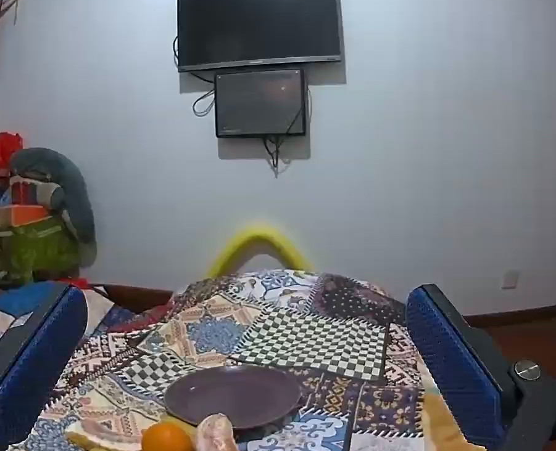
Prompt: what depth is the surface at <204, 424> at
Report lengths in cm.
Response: 39.2 cm.

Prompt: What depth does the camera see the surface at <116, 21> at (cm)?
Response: 159.4 cm.

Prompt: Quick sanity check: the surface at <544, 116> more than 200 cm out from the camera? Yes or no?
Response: No.

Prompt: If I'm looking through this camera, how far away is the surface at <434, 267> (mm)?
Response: 1672 mm.

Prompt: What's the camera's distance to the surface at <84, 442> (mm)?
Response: 371 mm.

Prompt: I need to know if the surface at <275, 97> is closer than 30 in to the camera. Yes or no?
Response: No.

